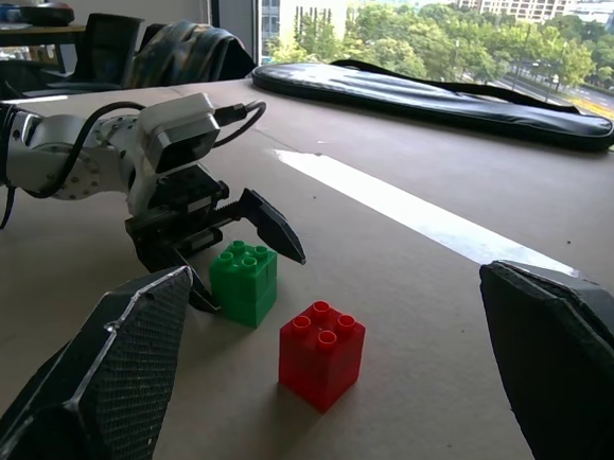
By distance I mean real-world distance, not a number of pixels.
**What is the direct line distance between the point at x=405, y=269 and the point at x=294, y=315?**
About 0.097 metres, straight-line.

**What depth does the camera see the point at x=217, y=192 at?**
Roughly 0.297 metres.

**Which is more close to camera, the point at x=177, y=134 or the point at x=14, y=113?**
Going with the point at x=177, y=134.

